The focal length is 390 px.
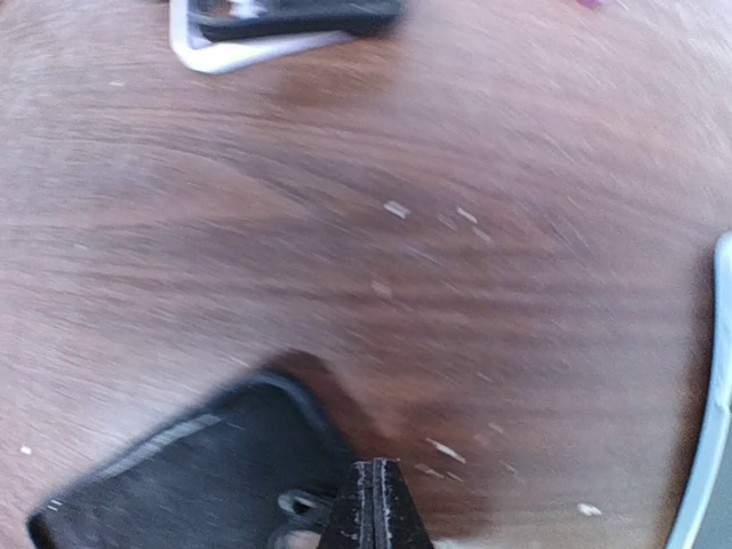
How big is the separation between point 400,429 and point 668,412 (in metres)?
0.102

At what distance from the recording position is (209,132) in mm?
122

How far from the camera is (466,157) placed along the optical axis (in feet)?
0.396

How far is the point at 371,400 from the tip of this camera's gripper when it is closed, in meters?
0.025

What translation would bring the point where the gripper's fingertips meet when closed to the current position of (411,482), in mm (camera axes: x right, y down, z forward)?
(10, 10, 15)

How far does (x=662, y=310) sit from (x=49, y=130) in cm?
26.3

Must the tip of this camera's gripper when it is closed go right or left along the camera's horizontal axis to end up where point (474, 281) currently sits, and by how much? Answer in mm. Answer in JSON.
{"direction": "right", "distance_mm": 29}

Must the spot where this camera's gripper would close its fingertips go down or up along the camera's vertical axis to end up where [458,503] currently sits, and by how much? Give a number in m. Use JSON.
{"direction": "down", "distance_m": 0.019}

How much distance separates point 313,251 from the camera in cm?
11.7

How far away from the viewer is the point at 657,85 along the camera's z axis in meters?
0.126

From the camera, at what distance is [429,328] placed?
114mm

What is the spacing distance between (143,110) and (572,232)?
164mm

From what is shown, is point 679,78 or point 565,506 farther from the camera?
point 679,78

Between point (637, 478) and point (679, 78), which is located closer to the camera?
point (637, 478)

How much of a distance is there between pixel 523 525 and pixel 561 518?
0.015 metres

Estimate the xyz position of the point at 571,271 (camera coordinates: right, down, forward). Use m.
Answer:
(0.065, 0.000, 0.116)

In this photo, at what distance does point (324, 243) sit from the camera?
0.384 ft

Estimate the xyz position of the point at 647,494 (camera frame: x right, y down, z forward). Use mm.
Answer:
(105, 84, 104)

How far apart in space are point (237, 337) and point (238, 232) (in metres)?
0.033

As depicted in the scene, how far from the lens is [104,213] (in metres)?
0.119

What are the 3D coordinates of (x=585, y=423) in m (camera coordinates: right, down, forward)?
(0.071, 0.050, 0.109)

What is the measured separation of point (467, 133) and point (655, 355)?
0.104 meters

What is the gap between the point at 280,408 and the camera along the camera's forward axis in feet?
0.360

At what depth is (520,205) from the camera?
0.119m
